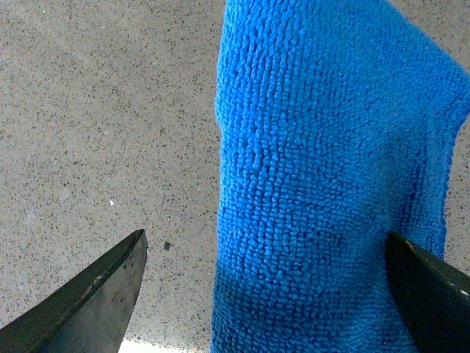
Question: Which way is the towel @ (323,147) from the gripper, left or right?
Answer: right

